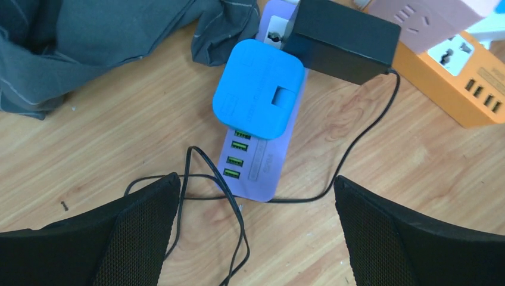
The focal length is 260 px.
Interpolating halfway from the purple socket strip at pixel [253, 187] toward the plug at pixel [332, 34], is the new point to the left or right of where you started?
Right
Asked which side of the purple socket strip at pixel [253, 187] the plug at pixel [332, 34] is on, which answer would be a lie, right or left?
Left
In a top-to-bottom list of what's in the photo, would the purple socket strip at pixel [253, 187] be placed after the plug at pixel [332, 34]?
Yes
